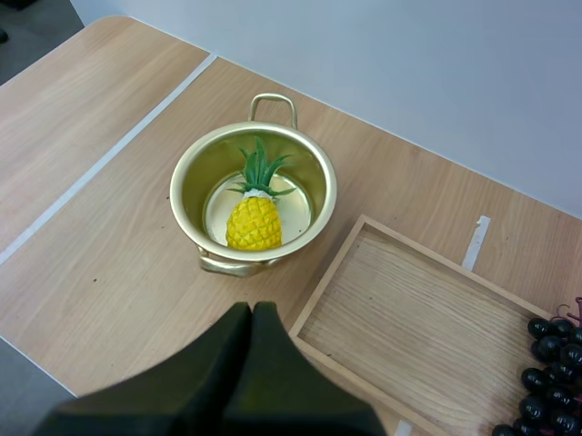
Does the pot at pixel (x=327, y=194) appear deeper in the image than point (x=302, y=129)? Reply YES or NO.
NO

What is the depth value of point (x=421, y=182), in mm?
~444 mm

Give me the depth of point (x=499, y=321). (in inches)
~14.0 in

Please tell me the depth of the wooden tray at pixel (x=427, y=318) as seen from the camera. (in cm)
~35.6 cm

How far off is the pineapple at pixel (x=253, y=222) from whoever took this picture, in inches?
~13.6 in

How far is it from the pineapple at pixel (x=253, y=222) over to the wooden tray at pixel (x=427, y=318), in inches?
~7.9 in

